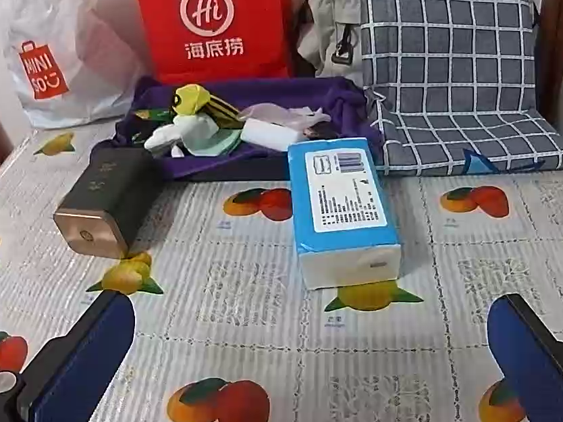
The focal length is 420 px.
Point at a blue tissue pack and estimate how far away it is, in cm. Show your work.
Location: (342, 220)
Endpoints: (293, 217), (387, 206)
Size in pixels = sqrt((387 - 293)**2 + (217 - 206)**2) = 95 px
True size ~ 8.7 cm
Depth = focal length * true size / size in pixels = 420 * 8.7 / 95 = 38.5 cm
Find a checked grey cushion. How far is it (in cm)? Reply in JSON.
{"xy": [447, 43], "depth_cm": 55.0}
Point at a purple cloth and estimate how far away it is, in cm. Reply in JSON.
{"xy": [338, 98], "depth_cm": 57.4}
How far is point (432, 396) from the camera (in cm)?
28.4
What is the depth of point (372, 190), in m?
0.39
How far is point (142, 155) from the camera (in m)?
0.46
